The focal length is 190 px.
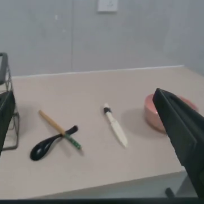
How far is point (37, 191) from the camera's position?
0.370 metres

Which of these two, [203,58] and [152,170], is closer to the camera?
[152,170]

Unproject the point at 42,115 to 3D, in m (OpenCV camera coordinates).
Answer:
(-0.193, 0.043, 0.586)

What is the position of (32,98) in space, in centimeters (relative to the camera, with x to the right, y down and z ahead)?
(-26.6, -1.5, 68.3)

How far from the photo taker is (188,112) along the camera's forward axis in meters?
0.108

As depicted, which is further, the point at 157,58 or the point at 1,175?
the point at 157,58

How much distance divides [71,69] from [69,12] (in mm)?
252

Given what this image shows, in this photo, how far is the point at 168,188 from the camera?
21.47 inches

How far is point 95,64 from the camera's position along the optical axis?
920 mm

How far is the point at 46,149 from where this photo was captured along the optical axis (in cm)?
44.5

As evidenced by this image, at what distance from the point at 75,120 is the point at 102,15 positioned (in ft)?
1.603

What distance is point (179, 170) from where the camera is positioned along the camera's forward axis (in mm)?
475

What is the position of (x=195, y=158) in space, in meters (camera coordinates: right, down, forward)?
(0.042, 0.026, 0.093)

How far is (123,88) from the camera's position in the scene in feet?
2.694

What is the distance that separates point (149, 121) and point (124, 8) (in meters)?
0.517

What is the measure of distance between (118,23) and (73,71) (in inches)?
11.57

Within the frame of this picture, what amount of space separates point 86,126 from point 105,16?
0.506 meters

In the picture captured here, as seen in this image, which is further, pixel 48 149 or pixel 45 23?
pixel 45 23

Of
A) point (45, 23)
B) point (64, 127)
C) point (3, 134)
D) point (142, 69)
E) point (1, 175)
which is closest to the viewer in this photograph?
point (3, 134)

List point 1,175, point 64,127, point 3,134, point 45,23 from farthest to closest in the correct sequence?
point 45,23 → point 64,127 → point 1,175 → point 3,134

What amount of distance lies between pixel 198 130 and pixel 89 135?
0.459 meters

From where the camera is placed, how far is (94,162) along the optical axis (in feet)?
1.501

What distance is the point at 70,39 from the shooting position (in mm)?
813
